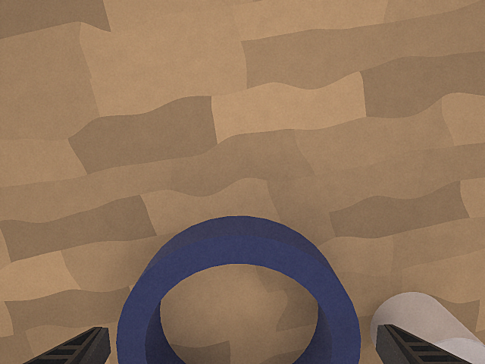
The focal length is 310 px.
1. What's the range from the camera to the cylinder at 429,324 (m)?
0.126m.
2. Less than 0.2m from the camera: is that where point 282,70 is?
Yes.
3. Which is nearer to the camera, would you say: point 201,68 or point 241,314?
Point 201,68.
